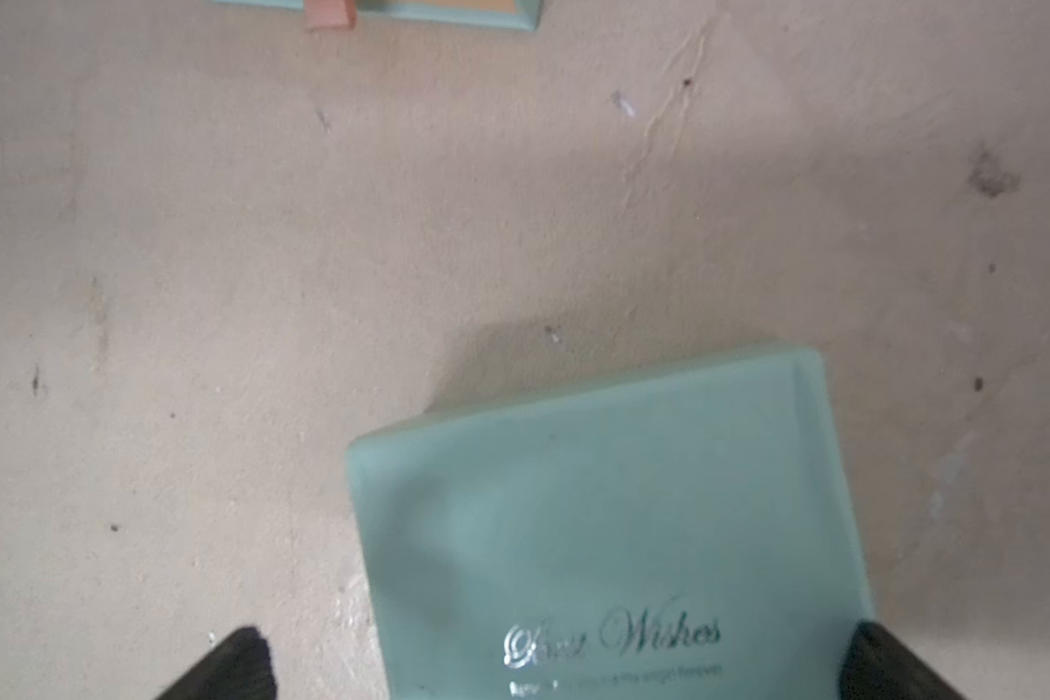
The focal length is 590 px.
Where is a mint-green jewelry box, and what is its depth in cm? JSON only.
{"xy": [612, 538], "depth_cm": 10.8}
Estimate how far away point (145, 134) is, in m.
0.168
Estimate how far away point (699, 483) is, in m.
0.105
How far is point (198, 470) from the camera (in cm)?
16.8
